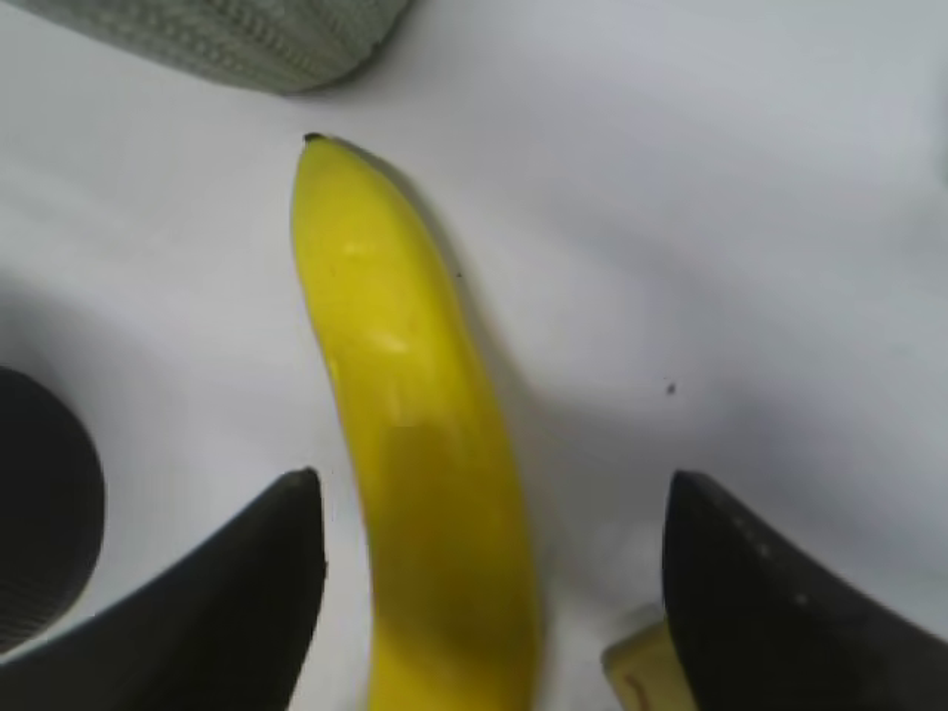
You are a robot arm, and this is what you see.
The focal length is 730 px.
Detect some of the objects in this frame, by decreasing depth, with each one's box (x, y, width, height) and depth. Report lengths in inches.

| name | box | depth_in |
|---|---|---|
| yellow block | [603, 622, 93, 89] | 6.4 |
| yellow banana | [293, 136, 248, 575] | 6.0 |

